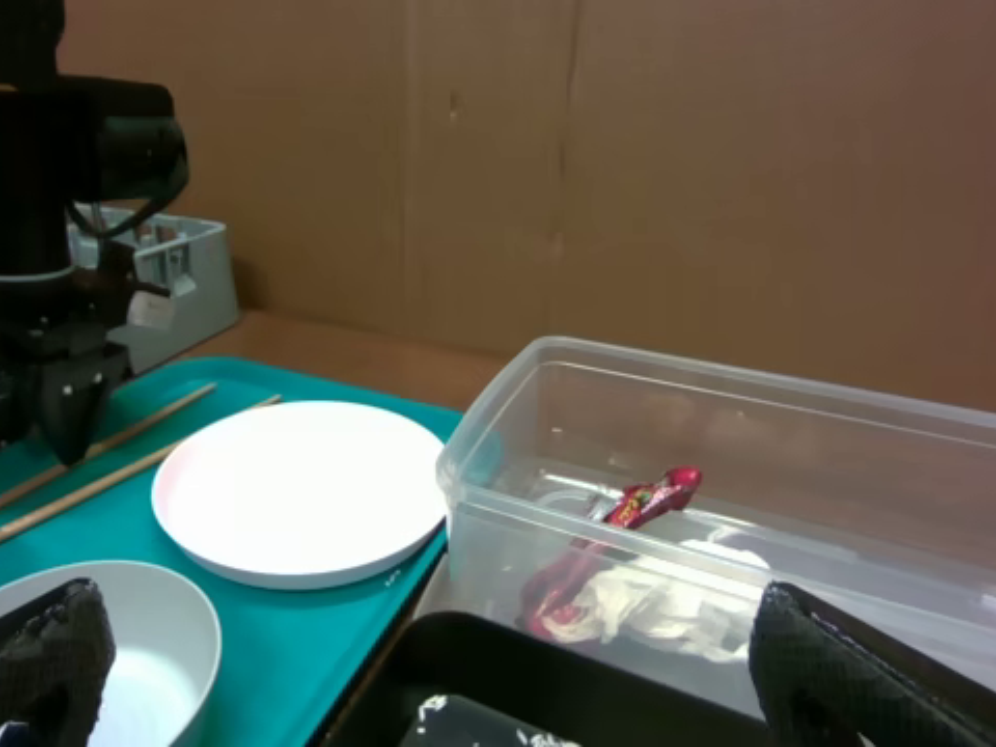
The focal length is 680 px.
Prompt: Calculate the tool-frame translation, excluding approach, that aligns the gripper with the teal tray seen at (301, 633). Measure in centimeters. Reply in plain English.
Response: The end effector points straight at the teal tray after shifting 6.3 cm to the left and 18.2 cm down.

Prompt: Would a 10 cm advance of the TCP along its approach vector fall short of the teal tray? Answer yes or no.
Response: yes

